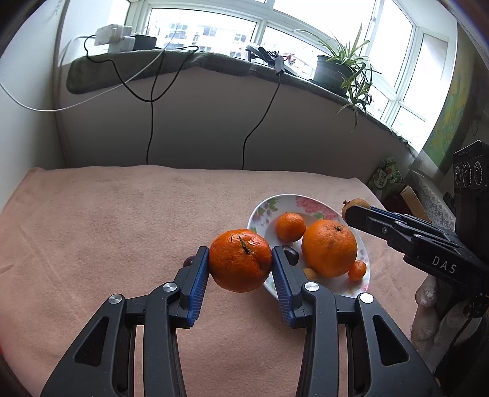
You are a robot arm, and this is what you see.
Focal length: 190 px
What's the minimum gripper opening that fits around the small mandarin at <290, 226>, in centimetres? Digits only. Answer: 3.8
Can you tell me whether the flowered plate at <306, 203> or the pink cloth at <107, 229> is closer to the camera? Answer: pink cloth
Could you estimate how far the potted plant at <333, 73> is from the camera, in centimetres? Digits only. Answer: 42.0
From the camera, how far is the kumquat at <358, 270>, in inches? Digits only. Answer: 7.2
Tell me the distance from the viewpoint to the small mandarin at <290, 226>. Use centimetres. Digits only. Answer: 22.0
